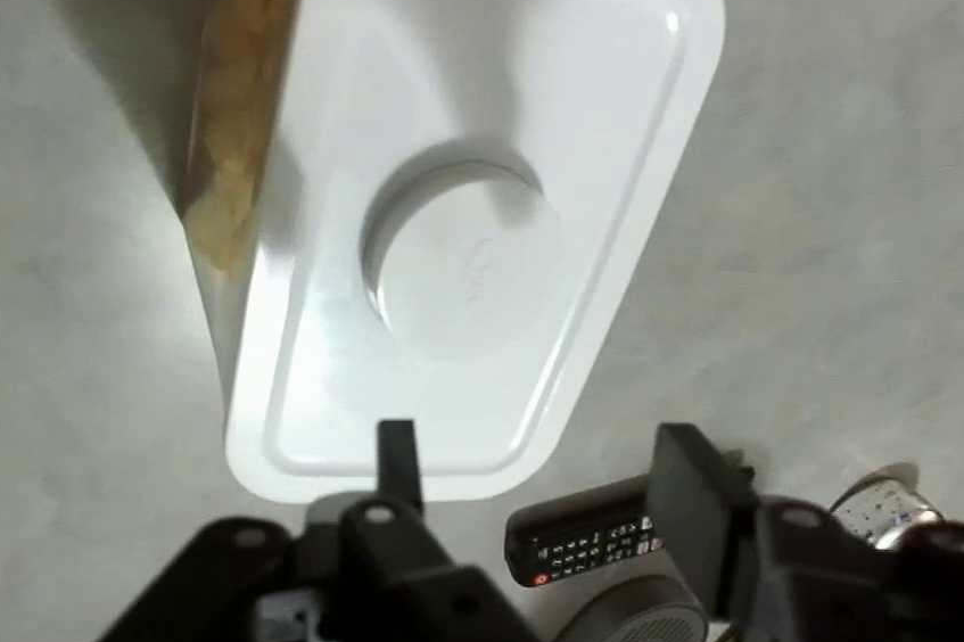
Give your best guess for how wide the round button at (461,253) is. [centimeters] 5.0 centimeters
